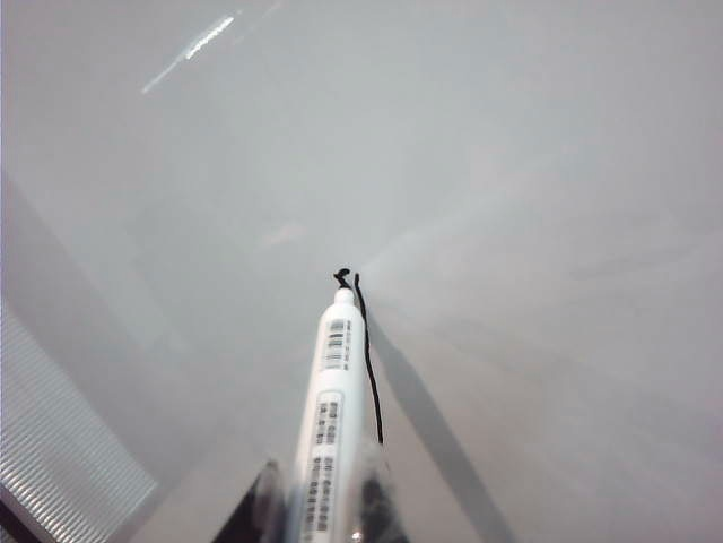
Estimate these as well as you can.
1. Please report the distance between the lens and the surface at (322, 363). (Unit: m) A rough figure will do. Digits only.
0.14
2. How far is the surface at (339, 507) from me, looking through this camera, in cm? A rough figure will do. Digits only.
10
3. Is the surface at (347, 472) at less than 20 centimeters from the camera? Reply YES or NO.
YES.
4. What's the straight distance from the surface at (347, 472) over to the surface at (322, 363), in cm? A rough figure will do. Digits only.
4
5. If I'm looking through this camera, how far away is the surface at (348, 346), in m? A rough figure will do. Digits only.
0.14
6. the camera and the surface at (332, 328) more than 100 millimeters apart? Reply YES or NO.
YES.
